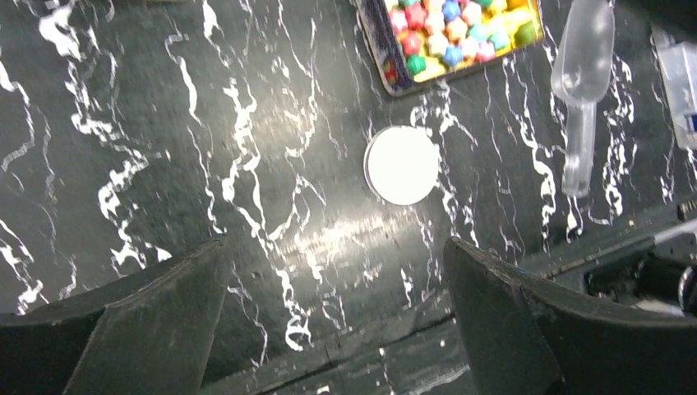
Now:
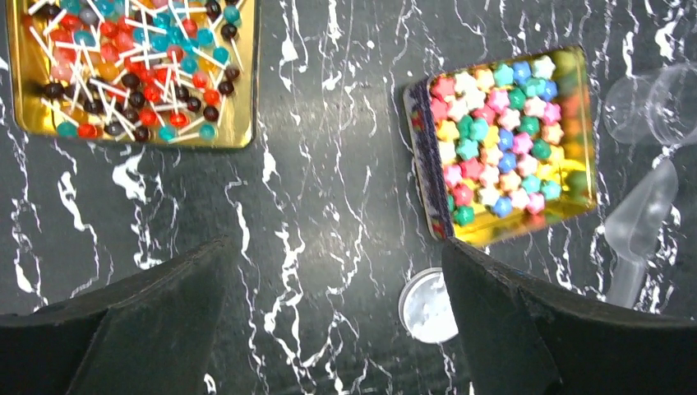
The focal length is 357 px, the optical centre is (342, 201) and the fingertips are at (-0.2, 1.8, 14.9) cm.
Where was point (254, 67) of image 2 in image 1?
out of view
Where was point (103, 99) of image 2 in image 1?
out of view
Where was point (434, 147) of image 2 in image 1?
out of view
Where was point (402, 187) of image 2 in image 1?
[350, 41]
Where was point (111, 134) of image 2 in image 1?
out of view
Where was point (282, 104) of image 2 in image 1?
out of view
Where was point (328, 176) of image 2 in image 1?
[272, 30]
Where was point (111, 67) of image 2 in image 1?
out of view
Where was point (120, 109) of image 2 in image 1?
out of view
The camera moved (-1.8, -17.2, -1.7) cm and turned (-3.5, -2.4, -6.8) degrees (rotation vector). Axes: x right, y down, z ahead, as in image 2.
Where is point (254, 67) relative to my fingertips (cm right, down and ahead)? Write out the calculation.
Match in image 1: out of view, so can't triangulate
Depth ~ 32.0 cm
Right of the camera = (x - centre x) * depth / focal length = (254 - 342) * 32.0 / 357 = -7.9 cm
Down from the camera = (y - centre y) * depth / focal length = (67 - 201) * 32.0 / 357 = -12.0 cm
From the fingertips = (right, down, depth) - fingertips = (-7.9, -12.0, 32.0) - (-0.2, 1.8, 14.9) = (-7.7, -13.8, 17.1) cm
Would closing now pinch that exact spot? no
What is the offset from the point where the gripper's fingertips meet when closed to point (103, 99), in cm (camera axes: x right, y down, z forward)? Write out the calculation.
Match in image 1: out of view, so can't triangulate
Depth ~ 28.6 cm
Right of the camera ~ -19.5 cm
Down from the camera ~ -8.3 cm
From the fingertips = (right, down, depth) - fingertips = (-19.5, -8.3, 28.6) - (-0.2, 1.8, 14.9) = (-19.3, -10.1, 13.7) cm
Would closing now pinch that exact spot? no
